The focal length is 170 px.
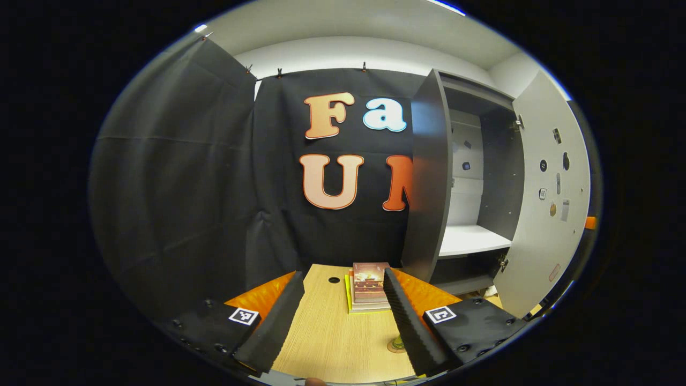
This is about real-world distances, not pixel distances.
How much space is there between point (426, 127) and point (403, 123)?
36.1cm

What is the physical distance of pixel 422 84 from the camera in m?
0.461

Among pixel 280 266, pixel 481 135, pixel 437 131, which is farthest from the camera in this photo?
pixel 280 266

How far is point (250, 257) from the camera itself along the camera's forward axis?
0.748 metres

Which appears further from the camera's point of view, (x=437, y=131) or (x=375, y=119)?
(x=375, y=119)

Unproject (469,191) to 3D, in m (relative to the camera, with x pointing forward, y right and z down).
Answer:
(0.629, 0.587, -0.027)

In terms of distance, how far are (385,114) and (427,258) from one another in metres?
0.820

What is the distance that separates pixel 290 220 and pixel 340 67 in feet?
3.877

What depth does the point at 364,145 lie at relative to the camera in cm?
84.9

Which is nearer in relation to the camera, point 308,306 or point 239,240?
point 308,306

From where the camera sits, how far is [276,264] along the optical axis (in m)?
0.905

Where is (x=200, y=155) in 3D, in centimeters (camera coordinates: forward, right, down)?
(50.5, -57.4, -18.7)

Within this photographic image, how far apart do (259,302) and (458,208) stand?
0.814m

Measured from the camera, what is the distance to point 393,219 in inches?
33.43

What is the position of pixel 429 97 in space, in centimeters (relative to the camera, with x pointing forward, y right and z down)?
(43.3, 29.8, -37.8)

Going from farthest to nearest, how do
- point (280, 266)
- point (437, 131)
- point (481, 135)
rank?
point (280, 266) > point (481, 135) > point (437, 131)

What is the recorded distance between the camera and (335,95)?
839 mm

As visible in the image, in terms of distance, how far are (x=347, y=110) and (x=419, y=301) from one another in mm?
988

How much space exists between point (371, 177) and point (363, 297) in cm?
62.2

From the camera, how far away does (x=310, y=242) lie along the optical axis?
935 millimetres

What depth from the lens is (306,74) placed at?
0.859 metres

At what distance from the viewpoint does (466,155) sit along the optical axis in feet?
2.052

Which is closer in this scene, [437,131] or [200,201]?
[437,131]
